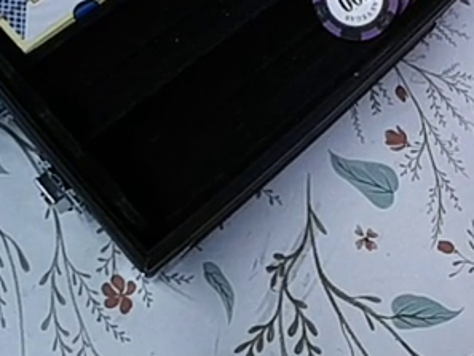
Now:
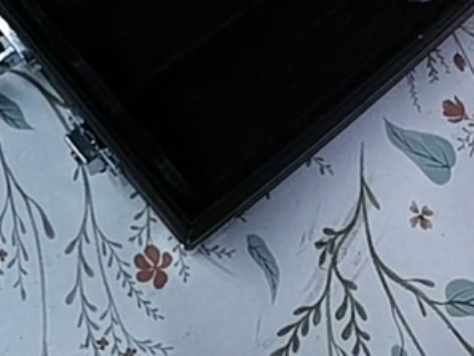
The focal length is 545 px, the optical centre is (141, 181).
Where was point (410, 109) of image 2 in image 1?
[354, 140]
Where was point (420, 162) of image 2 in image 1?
[364, 188]
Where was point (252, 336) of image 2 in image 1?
[212, 353]
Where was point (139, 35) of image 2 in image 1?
[100, 85]
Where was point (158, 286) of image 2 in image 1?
[124, 311]
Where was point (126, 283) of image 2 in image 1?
[95, 309]
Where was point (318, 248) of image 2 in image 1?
[269, 272]
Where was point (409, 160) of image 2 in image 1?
[353, 187]
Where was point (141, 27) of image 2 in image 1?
[102, 78]
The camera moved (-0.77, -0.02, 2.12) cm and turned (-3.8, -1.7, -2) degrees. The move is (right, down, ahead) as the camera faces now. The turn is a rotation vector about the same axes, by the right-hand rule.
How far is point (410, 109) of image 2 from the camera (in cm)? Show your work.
In image 1: (354, 140)
Lens distortion: too large to triangulate
Depth by eye ≈ 19.9 cm
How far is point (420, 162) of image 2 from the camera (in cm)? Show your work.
In image 1: (364, 188)
Lens distortion: too large to triangulate
Depth by eye ≈ 19.2 cm
